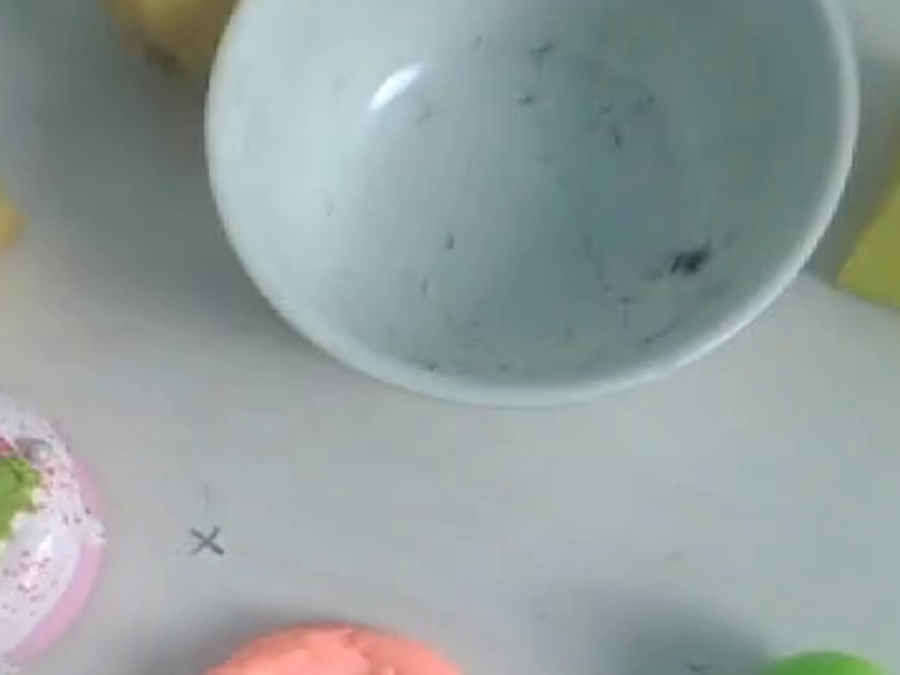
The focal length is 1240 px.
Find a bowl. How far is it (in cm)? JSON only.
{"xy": [520, 167], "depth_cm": 29.6}
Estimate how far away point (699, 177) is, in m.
0.28
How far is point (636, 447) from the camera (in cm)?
28.5
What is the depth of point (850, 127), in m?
0.24
